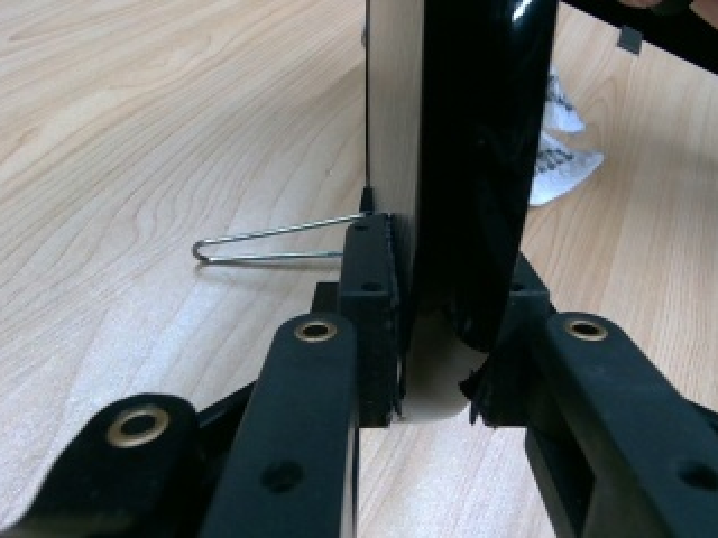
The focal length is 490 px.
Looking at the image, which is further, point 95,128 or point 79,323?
point 95,128

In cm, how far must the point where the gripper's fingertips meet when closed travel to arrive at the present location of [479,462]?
11.0

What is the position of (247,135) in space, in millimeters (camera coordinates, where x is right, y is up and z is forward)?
(-58, 70, 258)

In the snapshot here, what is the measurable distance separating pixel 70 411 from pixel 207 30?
0.242 metres

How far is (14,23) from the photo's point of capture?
276 mm

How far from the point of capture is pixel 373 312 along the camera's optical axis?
0.271ft

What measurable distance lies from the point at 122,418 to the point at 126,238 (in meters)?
0.162

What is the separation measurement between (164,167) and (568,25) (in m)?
0.370

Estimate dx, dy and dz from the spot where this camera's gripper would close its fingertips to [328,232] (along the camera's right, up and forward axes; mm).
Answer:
(-25, 13, 123)

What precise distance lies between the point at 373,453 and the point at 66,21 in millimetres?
291

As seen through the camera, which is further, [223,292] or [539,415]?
[223,292]

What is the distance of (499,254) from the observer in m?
0.067

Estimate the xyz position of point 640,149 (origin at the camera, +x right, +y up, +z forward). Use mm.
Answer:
(194, 83, 324)

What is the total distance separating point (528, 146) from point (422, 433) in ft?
0.471

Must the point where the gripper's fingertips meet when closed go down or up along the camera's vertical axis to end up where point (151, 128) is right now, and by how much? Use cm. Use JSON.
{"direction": "up", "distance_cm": 6.5}

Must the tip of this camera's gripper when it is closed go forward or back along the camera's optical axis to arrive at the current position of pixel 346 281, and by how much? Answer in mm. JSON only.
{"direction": "back", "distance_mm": 20}

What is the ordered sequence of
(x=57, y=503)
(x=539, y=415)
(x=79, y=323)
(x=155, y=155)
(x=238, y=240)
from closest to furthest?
(x=57, y=503) → (x=539, y=415) → (x=79, y=323) → (x=238, y=240) → (x=155, y=155)

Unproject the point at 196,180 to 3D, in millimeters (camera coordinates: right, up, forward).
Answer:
(-76, 42, 234)

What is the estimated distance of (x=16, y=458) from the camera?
0.155 m

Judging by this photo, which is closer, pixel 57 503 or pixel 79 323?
pixel 57 503

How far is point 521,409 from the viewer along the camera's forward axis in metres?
0.086

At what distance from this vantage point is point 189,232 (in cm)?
21.6

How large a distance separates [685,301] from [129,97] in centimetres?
31.1

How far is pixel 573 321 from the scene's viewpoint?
7.8 centimetres

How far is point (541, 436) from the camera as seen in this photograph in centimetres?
7.9

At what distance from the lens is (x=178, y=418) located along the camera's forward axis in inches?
2.48

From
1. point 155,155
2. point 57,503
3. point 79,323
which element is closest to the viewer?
point 57,503
